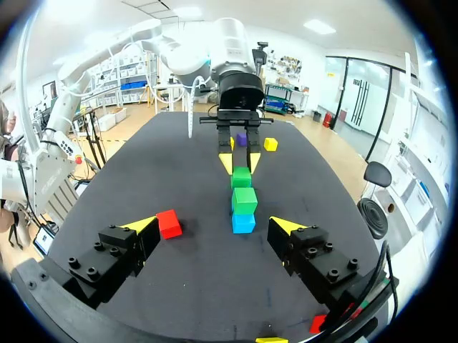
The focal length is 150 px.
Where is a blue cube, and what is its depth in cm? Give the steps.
Pixel: (244, 223)
Opposite edges: (232, 224), (255, 224)
Span in pixels = 255 - 232 = 23 px
Actual span ~ 3.3 cm
Distance from the camera = focal length * actual span / span in pixels = 150 * 3.3 / 23 = 21.5 cm
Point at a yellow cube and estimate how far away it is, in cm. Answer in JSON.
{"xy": [270, 143], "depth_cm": 42.7}
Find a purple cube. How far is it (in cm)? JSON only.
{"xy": [240, 136], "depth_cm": 44.2}
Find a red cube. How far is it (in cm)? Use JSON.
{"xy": [169, 224], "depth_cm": 19.2}
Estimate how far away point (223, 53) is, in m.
0.227
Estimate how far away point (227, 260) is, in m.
0.183
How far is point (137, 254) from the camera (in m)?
0.065
